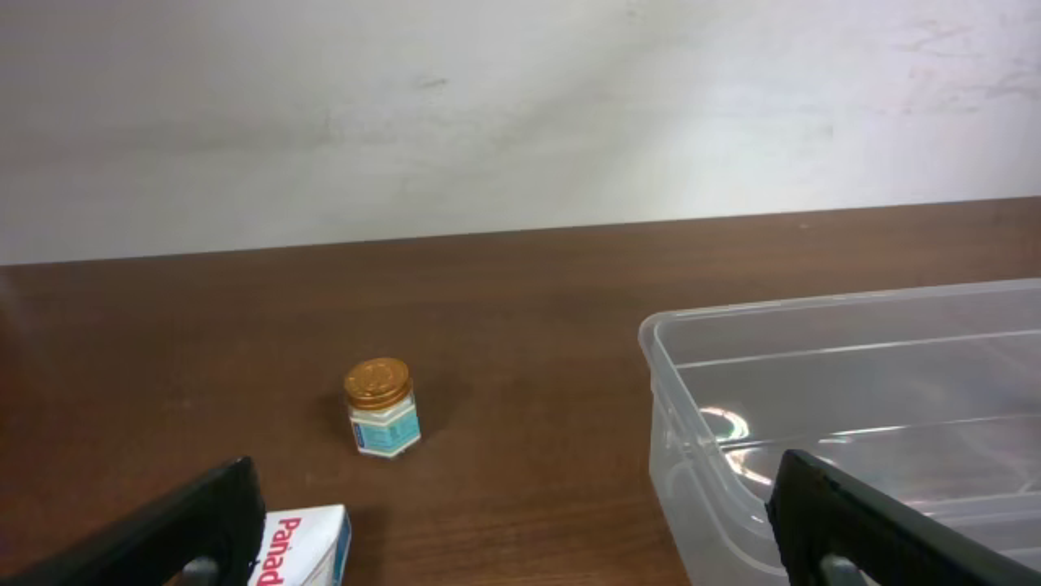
real length of the container at (378, 381):
2.4 in
lens-to-container at (378, 381) distance:
12.2 in
the container at (378, 381)_width:
1.5 in
